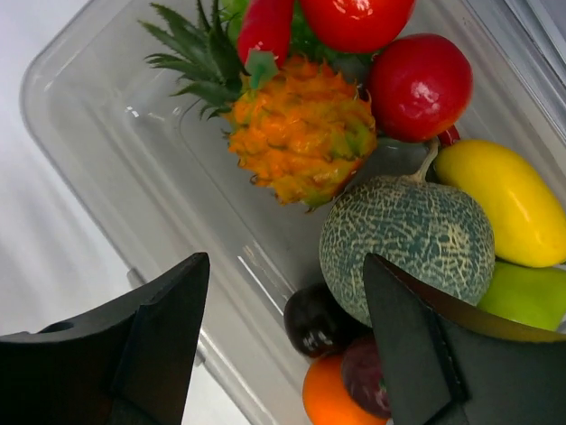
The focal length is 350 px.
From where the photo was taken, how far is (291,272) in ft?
1.121

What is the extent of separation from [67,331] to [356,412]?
259 mm

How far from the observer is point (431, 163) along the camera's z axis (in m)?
0.285

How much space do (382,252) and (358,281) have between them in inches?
0.97

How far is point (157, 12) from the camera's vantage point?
24.8 centimetres

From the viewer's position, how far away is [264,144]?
234 millimetres

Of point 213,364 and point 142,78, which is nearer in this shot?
point 213,364

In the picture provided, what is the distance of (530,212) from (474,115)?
0.322 feet

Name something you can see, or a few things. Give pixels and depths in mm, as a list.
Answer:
- orange (335, 396): 276 mm
- pineapple (303, 141): 222 mm
- netted melon (407, 244): 203 mm

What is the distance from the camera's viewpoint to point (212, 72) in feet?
0.854

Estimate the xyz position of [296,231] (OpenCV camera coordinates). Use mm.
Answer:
(13, 18, 336)

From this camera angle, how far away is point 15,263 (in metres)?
0.386

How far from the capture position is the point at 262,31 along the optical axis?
20.5cm

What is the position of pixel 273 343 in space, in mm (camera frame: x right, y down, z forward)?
(-10, 132, 354)

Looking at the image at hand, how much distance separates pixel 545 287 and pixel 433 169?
119 millimetres

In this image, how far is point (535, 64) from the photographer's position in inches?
11.36

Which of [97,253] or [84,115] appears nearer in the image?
[84,115]

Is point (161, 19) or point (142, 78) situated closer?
point (161, 19)
